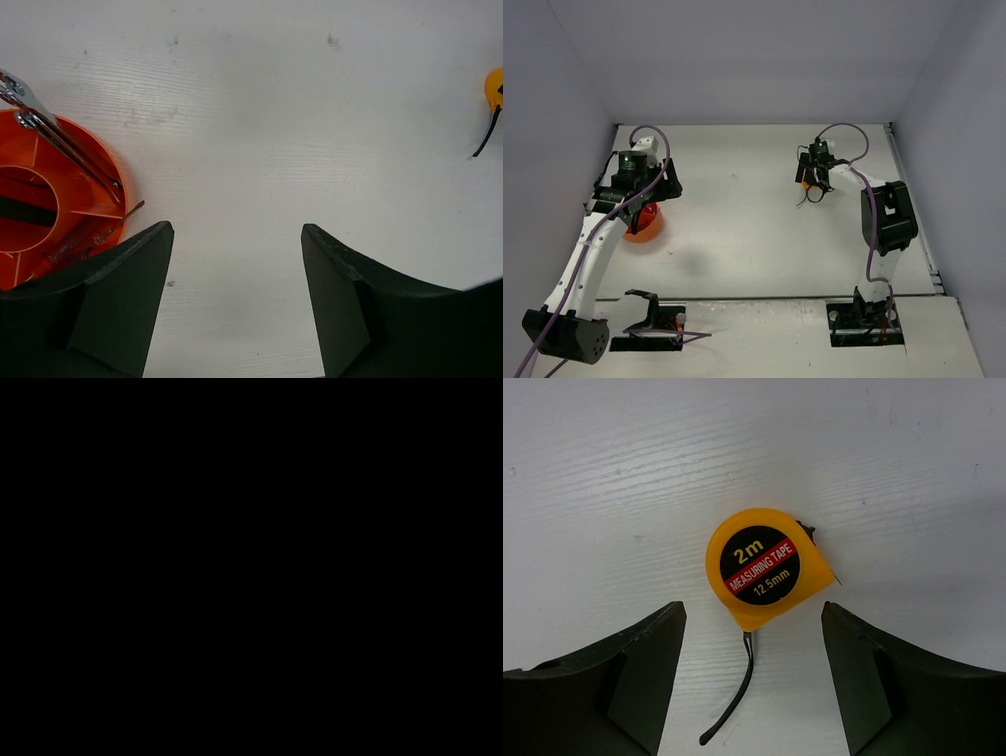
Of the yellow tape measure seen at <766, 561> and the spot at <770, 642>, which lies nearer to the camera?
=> the yellow tape measure seen at <766, 561>
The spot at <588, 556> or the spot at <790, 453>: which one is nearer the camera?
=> the spot at <790, 453>
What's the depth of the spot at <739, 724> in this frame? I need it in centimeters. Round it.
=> 20 cm
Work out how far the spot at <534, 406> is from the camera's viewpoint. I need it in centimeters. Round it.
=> 17 cm
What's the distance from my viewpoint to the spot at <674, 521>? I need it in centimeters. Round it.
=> 17 cm
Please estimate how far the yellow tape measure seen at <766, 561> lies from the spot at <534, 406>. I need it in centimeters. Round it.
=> 16 cm
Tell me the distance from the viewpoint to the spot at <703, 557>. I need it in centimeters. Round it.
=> 18 cm
